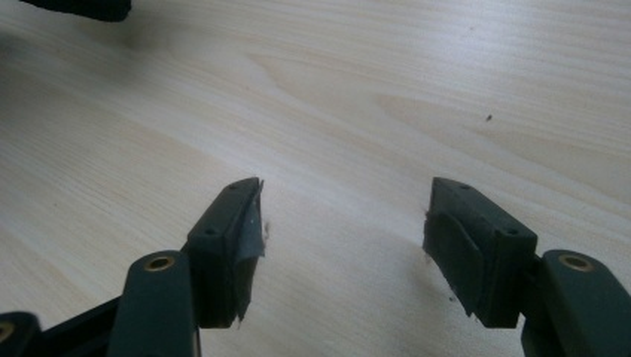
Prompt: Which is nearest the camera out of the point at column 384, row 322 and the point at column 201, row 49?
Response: The point at column 384, row 322 is nearer the lens.

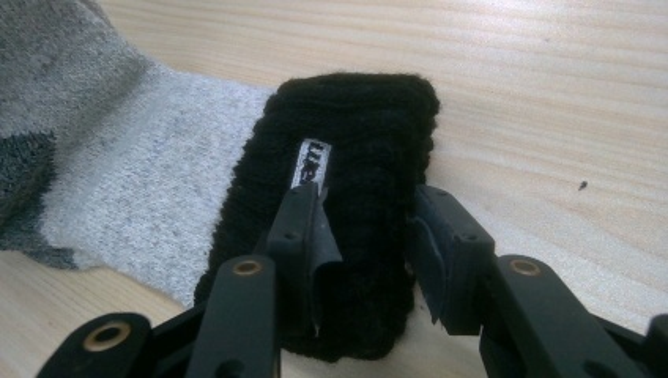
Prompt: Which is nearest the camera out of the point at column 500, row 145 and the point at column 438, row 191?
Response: The point at column 438, row 191 is nearer the lens.

